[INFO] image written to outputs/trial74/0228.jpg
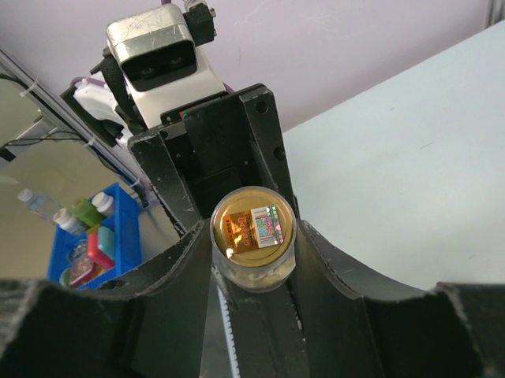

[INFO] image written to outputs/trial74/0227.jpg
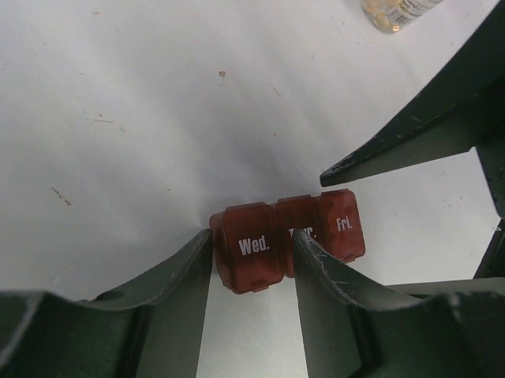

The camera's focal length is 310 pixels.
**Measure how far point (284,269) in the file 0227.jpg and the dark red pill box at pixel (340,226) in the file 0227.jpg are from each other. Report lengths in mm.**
Measured in 3D, the distance from point (284,269) in the file 0227.jpg to the dark red pill box at pixel (340,226) in the file 0227.jpg is 43 mm.

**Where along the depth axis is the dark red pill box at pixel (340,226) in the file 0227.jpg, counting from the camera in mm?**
The dark red pill box at pixel (340,226) in the file 0227.jpg has a depth from the camera of 168 mm.

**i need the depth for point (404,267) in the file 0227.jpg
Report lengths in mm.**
Relative to the camera, point (404,267) in the file 0227.jpg sits at a depth of 224 mm.

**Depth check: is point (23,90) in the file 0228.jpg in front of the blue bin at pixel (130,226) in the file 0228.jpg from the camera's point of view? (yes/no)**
Yes.

